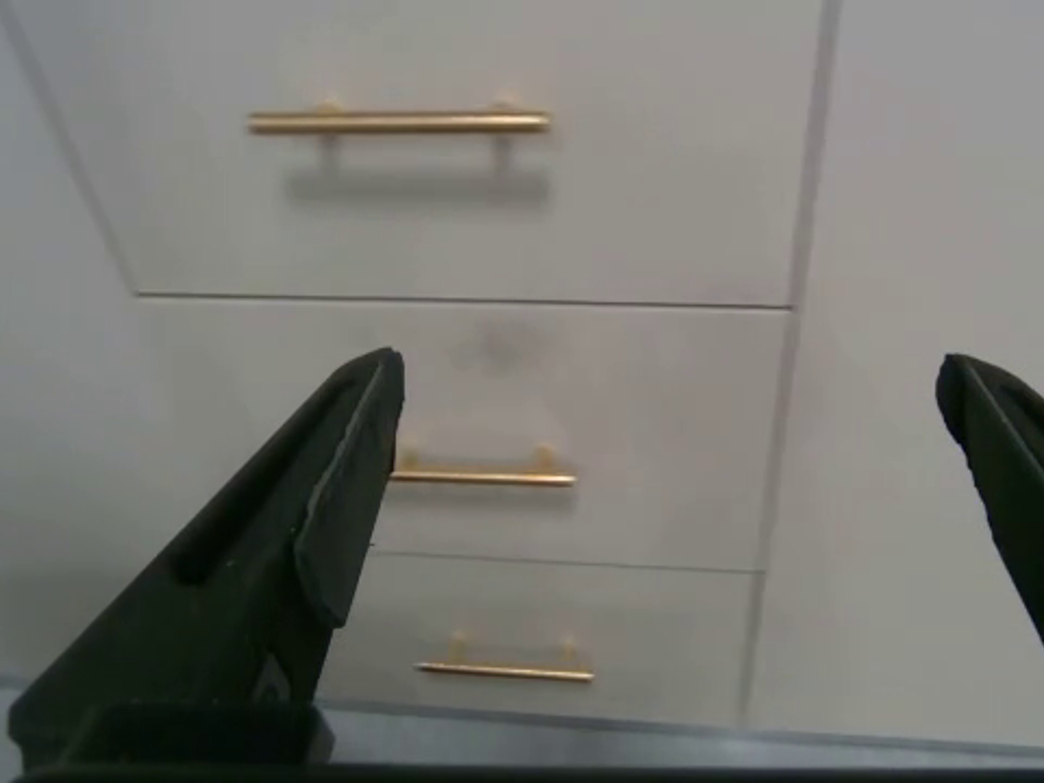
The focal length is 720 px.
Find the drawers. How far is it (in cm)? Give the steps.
Location: (475, 220)
Edges: (81, 152), (801, 152)
Span in the image = 801 - 81 = 720 px
Real span: about 37.5 cm
Depth = focal length * real span / span in the image = 720 * 37.5 / 720 = 37.5 cm
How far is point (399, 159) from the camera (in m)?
0.37
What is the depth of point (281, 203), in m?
0.39
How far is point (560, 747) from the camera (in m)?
0.73
